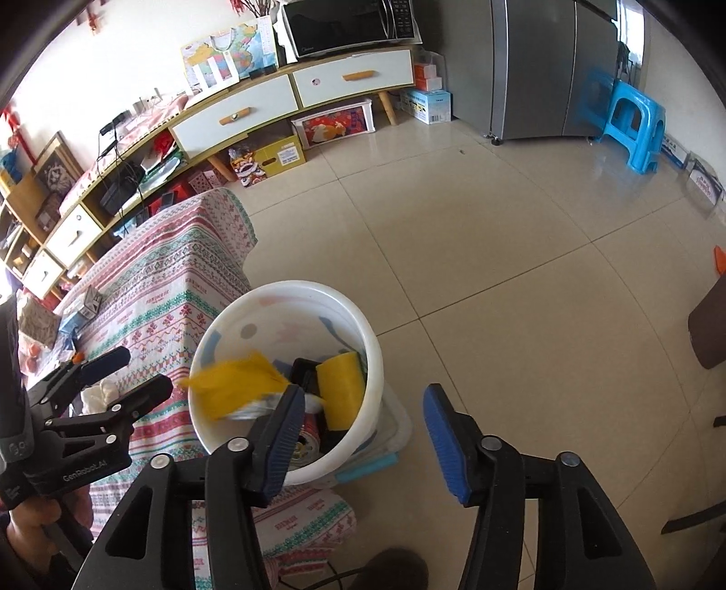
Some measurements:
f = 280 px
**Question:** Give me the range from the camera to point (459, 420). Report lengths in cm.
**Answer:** Around 8.7 cm.

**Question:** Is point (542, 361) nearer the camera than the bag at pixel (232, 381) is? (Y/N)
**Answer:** N.

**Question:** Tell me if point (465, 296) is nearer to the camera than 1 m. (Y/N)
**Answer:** Y.

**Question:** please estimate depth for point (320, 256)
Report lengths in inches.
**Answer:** Around 27.9 in.

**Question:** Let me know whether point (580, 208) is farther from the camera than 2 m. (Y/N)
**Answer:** N.

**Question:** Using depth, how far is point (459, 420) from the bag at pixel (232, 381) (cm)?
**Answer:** Around 21.5 cm.

